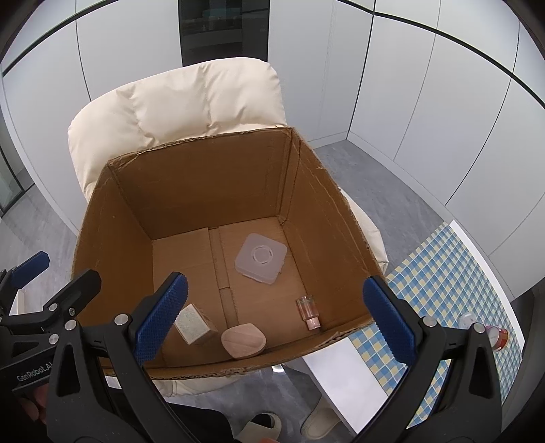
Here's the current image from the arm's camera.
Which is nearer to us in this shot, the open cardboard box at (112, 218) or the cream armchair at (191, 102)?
The open cardboard box

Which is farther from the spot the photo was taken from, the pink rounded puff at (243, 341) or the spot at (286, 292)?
The spot at (286, 292)

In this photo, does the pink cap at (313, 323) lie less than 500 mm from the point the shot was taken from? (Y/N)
Y

